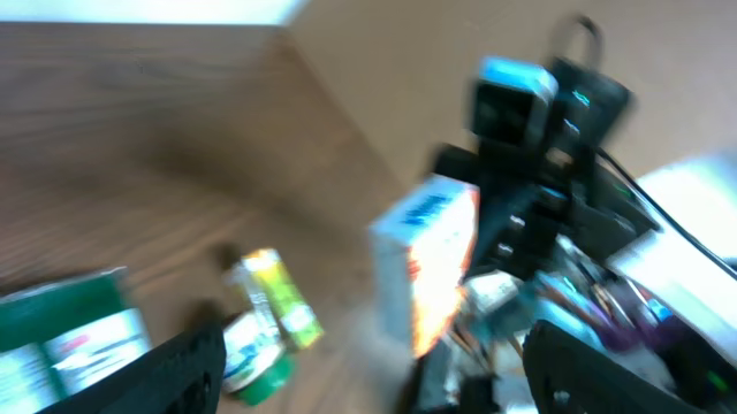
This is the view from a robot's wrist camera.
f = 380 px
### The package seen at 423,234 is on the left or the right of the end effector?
The answer is right.

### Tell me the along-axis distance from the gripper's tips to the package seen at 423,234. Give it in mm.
63 mm along the approach axis.

